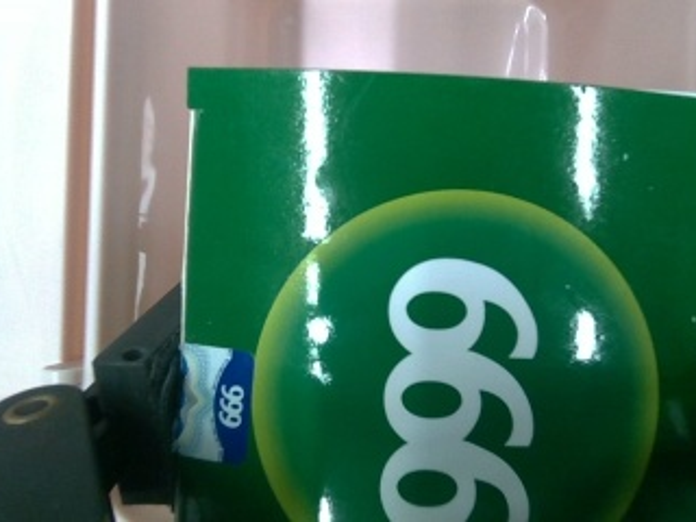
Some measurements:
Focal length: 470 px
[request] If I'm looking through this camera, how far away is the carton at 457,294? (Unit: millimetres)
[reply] 69 mm
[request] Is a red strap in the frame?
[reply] no
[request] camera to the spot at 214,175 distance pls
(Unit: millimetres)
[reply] 72 mm
